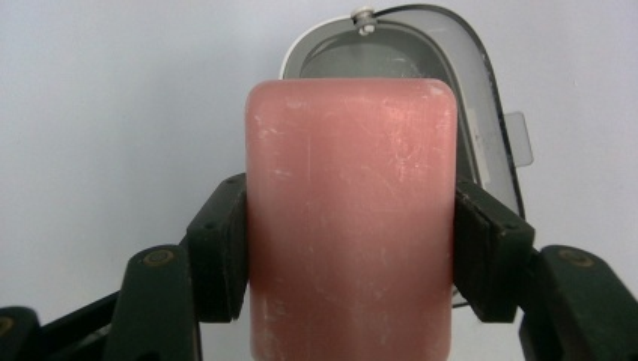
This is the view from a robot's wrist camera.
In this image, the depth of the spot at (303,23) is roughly 18 centimetres.
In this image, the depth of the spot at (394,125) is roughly 8 centimetres.
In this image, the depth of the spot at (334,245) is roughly 8 centimetres.
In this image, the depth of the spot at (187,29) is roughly 18 centimetres.
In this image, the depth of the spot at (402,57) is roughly 15 centimetres.
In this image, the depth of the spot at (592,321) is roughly 5 centimetres.
